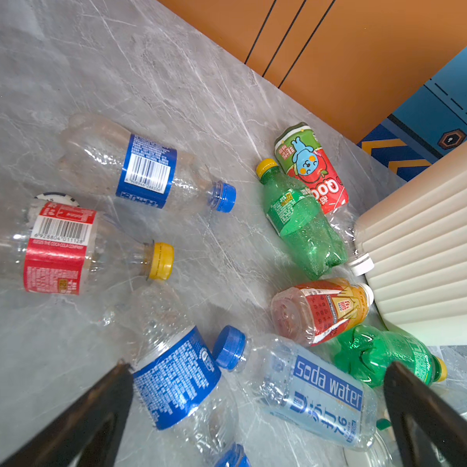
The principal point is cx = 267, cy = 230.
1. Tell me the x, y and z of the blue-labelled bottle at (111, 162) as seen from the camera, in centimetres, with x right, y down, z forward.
(-12.2, -5.1, 21.6)
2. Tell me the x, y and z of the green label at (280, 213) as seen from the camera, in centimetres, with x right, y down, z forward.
(2.5, -1.8, 31.5)
